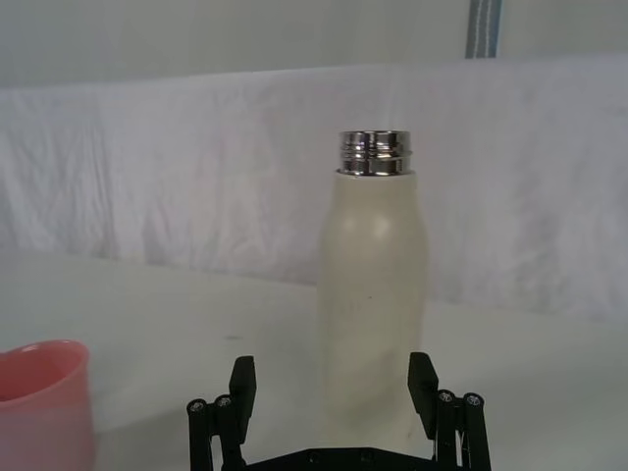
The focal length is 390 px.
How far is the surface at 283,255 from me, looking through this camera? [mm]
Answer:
Depth: 641 millimetres.
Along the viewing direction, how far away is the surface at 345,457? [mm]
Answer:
The depth is 128 millimetres.
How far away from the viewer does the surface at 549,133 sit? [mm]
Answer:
Somewhere near 477 millimetres.
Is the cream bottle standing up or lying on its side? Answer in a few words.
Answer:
Standing upright
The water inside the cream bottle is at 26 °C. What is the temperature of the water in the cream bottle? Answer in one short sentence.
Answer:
The water in the cream bottle is at 26 °C.
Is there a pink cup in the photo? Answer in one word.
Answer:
Yes
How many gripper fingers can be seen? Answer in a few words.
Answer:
Two gripper fingers
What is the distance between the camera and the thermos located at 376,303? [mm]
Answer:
The camera is 209 millimetres from the thermos located at 376,303.
